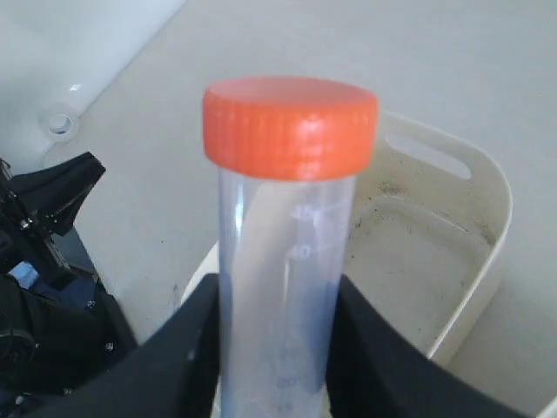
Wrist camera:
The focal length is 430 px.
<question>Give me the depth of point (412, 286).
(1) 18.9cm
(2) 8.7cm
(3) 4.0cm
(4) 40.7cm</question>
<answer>(4)</answer>
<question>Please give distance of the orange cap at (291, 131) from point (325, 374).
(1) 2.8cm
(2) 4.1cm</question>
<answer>(2)</answer>
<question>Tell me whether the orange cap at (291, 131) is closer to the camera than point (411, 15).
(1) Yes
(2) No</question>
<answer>(1)</answer>
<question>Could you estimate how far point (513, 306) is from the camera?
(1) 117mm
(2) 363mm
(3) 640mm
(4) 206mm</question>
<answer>(2)</answer>
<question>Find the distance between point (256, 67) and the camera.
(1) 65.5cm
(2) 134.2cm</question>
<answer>(1)</answer>
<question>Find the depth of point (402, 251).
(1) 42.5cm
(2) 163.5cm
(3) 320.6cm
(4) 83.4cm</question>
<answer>(1)</answer>
